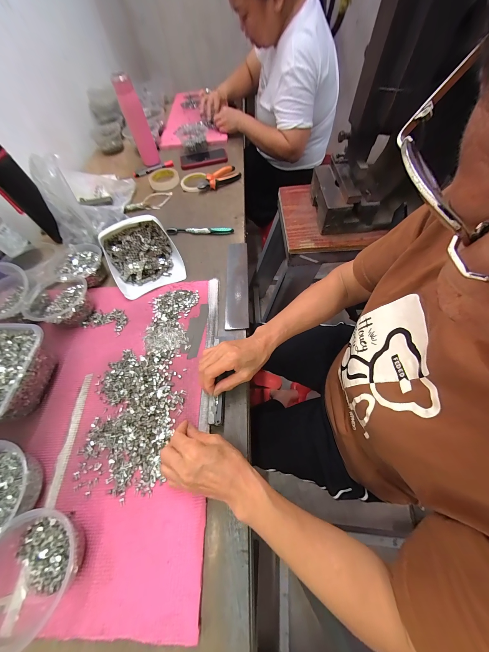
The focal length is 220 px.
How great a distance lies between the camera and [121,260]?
1.635 ft

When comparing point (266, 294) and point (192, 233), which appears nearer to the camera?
point (192, 233)

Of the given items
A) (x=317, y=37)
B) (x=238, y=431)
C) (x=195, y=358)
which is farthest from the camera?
(x=317, y=37)

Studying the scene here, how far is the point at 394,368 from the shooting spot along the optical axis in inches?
10.78

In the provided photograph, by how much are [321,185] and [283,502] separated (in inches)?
27.40

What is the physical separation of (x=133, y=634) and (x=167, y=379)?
29.4cm

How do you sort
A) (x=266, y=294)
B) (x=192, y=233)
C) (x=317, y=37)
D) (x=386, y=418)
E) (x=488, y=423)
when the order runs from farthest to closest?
(x=266, y=294)
(x=317, y=37)
(x=192, y=233)
(x=386, y=418)
(x=488, y=423)

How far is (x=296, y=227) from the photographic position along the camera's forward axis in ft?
2.06

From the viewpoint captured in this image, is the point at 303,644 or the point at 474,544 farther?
the point at 303,644

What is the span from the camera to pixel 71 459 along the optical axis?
338 millimetres

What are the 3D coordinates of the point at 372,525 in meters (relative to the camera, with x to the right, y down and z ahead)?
(0.455, 0.707, 0.766)

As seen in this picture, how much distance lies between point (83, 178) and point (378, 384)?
3.309ft

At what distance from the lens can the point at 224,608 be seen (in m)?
0.26

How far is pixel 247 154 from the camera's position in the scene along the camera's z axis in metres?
0.94

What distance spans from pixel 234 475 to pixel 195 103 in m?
1.56

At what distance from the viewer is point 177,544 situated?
0.28m

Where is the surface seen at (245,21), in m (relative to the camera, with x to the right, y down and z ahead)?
(0.003, -0.980, 0.695)

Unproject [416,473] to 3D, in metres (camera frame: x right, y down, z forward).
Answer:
(0.180, 0.154, 0.226)

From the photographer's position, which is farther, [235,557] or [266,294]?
[266,294]

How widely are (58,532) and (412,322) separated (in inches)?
20.21

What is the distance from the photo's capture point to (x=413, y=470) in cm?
22.9

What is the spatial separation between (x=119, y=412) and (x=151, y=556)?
0.20 metres

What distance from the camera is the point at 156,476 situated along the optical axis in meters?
0.32
